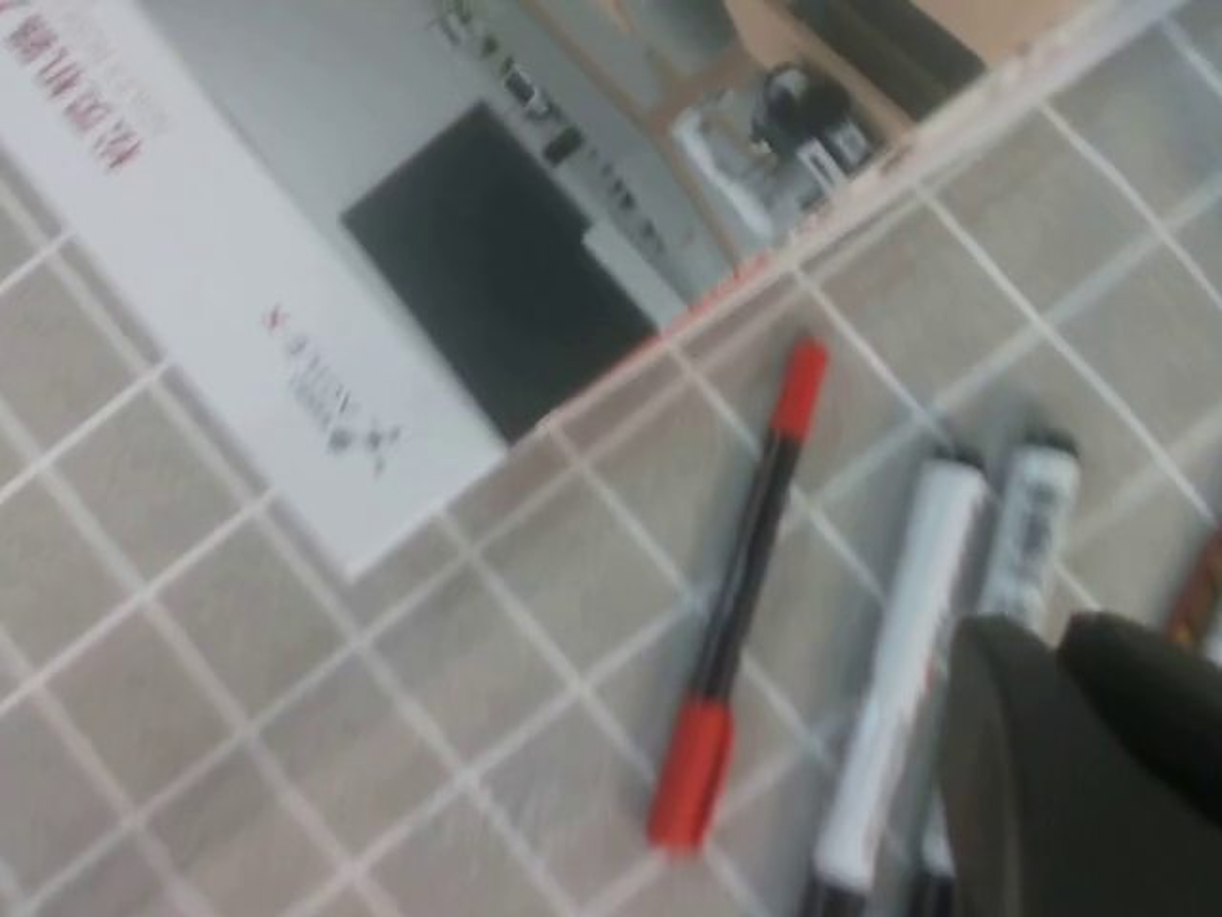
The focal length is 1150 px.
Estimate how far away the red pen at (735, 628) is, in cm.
29.6
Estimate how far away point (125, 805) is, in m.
0.312
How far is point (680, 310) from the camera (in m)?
0.286
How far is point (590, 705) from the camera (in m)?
0.304
